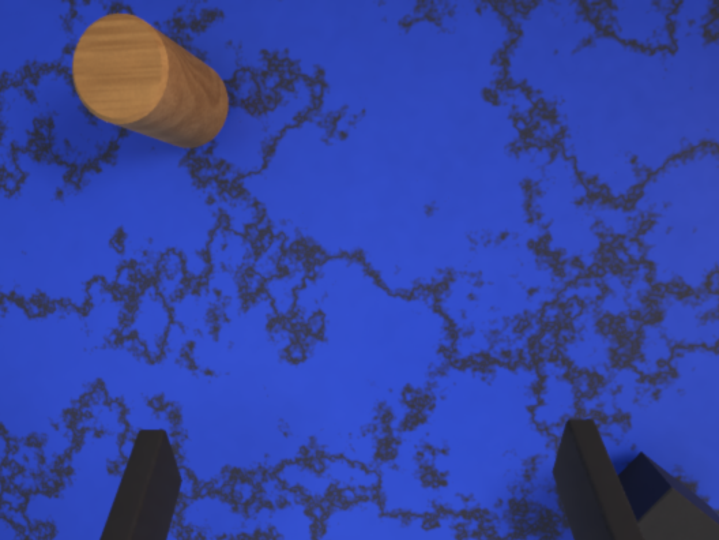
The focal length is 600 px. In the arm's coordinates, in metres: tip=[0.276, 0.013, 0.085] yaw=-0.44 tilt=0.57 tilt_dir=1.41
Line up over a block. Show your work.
Block: at (680, 529)
Spot straight below the gripper: (407, 365)
Error right in the image ≈ 0.088 m
Error up in the image ≈ -0.044 m
Image right, in the arm's axes = (cos(yaw), sin(yaw)) = (cos(-0.44), sin(-0.44)) = (0.905, -0.426)
Image up, in the arm's axes = (-sin(yaw), cos(yaw)) = (0.426, 0.905)
Move = error right * image right + error up * image up = 0.088 * (0.905, -0.426) + (-0.044) * (0.426, 0.905) = (0.061, -0.077) m
Target = tip + move = (0.276, 0.013) + (0.061, -0.077) = (0.337, -0.064) m
Length of the move = sqrt(0.061^2 + (-0.077)^2) = 0.098 m
Lined up to begin with (within 0.02 m)? 0.098 >= 0.02, so no
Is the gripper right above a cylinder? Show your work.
Cylinder: at (147, 82)
Spot straight below the gripper: (407, 365)
Error right in the image ≈ -0.073 m
Error up in the image ≈ 0.097 m
Image right, in the arm's axes = (cos(yaw), sin(yaw)) = (cos(-0.44), sin(-0.44)) = (0.905, -0.426)
Image up, in the arm's axes = (-sin(yaw), cos(yaw)) = (0.426, 0.905)
Move = error right * image right + error up * image up = -0.073 * (0.905, -0.426) + 0.097 * (0.426, 0.905) = (-0.025, 0.119) m
Target = tip + move = (0.276, 0.013) + (-0.025, 0.119) = (0.251, 0.132) m
Length of the move = sqrt((-0.025)^2 + 0.119^2) = 0.122 m
Lined up (within 0.02 m)? 0.122 >= 0.02, so no
